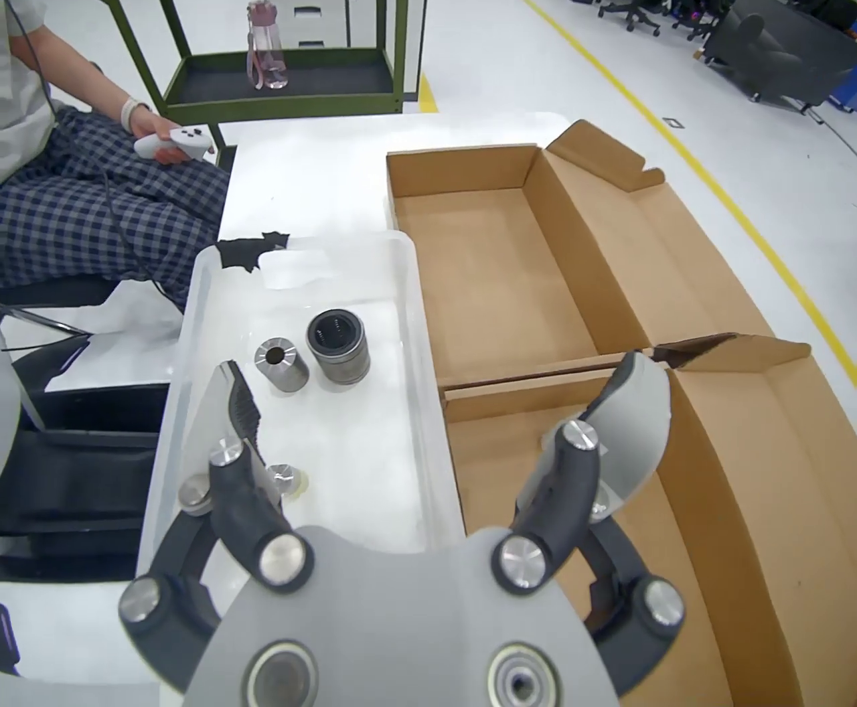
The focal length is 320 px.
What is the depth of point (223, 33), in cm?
205.7
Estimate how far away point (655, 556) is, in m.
0.269
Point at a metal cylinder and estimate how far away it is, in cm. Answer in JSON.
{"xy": [280, 364], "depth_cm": 29.1}
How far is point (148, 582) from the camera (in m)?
0.066
